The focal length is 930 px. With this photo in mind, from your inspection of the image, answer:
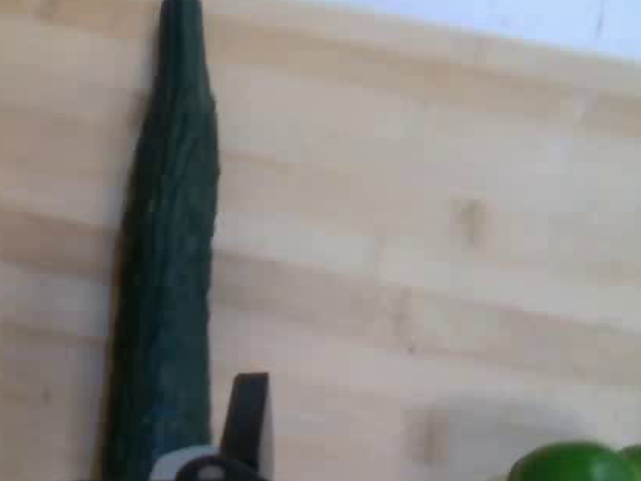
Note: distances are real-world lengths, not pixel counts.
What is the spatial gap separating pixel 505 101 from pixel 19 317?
23.4 centimetres

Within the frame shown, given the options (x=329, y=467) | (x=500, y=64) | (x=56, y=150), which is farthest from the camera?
(x=500, y=64)

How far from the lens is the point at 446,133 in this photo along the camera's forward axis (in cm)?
42.3

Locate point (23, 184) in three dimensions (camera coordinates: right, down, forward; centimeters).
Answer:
(-12.3, -2.3, 38.6)

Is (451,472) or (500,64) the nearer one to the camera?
(451,472)

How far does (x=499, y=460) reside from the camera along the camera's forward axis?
14.17 inches

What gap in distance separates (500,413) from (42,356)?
17.8 centimetres

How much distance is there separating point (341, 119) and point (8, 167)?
145 mm

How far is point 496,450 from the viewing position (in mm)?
361

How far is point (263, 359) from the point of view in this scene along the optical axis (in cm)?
36.7

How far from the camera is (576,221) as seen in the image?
408 millimetres

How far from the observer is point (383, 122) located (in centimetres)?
42.2

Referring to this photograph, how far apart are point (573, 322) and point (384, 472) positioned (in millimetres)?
102

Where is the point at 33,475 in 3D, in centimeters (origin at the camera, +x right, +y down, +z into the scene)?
(-10.3, 8.4, 33.6)

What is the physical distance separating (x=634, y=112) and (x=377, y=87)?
11.9cm

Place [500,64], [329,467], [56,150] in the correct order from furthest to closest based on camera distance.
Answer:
[500,64]
[56,150]
[329,467]

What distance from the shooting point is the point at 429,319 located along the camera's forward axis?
382 mm

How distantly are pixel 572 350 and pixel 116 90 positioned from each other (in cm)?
22.3

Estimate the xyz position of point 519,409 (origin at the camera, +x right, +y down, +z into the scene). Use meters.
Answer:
(0.078, 0.066, 0.369)

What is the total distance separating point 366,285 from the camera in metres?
0.39

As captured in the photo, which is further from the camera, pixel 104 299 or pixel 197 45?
pixel 197 45

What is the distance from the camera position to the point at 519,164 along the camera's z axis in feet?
1.37

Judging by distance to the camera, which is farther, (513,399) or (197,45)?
(197,45)
